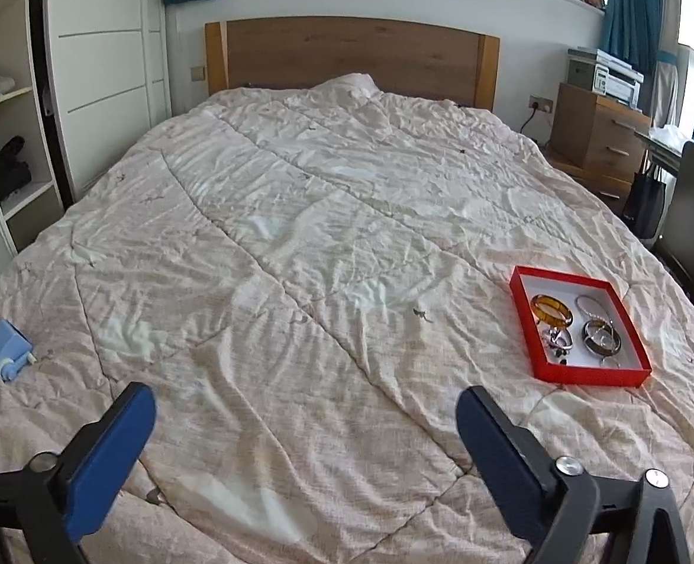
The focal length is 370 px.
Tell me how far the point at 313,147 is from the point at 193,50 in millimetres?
1284

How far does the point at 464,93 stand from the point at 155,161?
5.254 ft

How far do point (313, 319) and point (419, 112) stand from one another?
4.035 feet

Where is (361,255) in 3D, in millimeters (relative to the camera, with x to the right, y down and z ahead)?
(23, -42, 584)

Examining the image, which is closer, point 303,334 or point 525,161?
point 303,334

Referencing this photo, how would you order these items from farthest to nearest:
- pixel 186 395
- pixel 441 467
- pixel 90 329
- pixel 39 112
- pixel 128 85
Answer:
pixel 128 85, pixel 39 112, pixel 90 329, pixel 186 395, pixel 441 467

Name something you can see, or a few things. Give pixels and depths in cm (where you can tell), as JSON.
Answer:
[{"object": "dark bangle", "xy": [603, 339]}, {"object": "quilt", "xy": [298, 235], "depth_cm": 62.5}, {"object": "red tray", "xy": [588, 375], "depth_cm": 38.7}, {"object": "open wardrobe", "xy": [2, 116]}, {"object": "amber bangle", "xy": [551, 309]}]

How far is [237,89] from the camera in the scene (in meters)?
1.55

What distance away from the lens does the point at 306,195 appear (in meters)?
0.75

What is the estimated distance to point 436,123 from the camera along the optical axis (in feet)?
4.29

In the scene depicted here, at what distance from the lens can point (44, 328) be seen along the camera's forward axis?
0.40 m

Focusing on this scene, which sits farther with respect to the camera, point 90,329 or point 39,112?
point 39,112

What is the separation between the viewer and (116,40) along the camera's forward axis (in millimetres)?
1065

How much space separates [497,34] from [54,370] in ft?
7.49

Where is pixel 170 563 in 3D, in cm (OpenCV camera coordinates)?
(-12.9, 22.1, 19.5)

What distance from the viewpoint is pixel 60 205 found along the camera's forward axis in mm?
1028

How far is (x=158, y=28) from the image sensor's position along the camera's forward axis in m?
1.40

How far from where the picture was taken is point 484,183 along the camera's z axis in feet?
3.05
